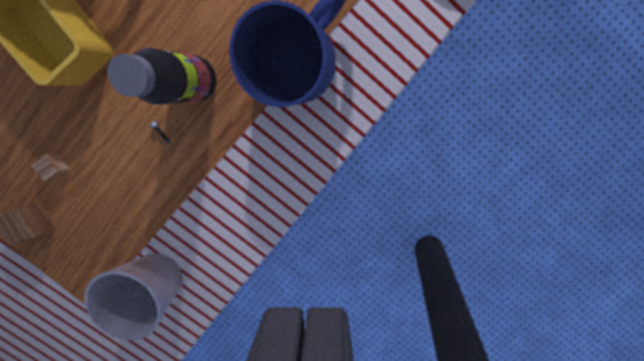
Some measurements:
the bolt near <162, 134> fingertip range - 16 in
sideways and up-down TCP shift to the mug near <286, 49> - left by 2 in, then up by 2 in
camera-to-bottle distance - 14 in
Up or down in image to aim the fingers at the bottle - up
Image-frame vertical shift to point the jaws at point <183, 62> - up
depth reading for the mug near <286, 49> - 17 in
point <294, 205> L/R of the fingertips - left
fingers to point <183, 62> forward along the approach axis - 12 in
